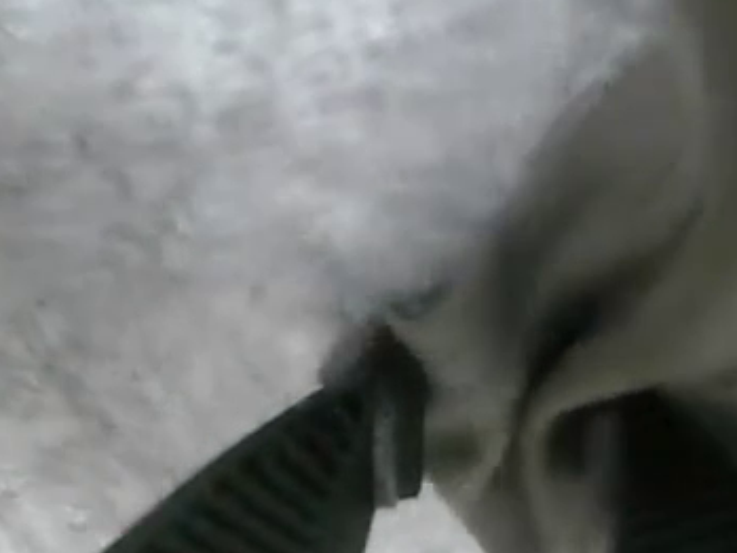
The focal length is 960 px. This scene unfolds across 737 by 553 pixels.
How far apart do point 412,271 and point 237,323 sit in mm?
27

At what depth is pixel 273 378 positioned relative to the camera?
14.0 cm

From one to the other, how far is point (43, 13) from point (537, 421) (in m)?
0.078

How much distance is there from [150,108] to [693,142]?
0.064 meters

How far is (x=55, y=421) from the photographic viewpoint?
15.2 centimetres

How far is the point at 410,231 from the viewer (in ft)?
0.398

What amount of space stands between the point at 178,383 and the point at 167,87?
1.90 inches

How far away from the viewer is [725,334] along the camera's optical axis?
11.8 centimetres

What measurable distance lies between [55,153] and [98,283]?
2.0 cm

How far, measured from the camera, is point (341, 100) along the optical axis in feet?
0.365

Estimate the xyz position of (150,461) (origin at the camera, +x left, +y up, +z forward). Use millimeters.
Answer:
(34, -29, 155)

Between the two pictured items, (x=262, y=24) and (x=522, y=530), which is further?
(x=522, y=530)

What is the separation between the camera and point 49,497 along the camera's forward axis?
0.164 m

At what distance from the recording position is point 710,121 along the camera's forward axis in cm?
10.4

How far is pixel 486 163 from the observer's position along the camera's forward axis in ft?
0.373

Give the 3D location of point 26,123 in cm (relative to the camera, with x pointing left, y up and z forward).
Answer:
(4.1, 1.9, 12.0)

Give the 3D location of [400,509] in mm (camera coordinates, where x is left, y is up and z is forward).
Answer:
(-5, -35, 148)

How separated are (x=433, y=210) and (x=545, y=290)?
0.017 meters

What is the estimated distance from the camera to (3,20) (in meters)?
0.111

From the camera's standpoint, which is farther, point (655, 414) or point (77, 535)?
point (77, 535)

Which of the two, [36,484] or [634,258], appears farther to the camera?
[36,484]
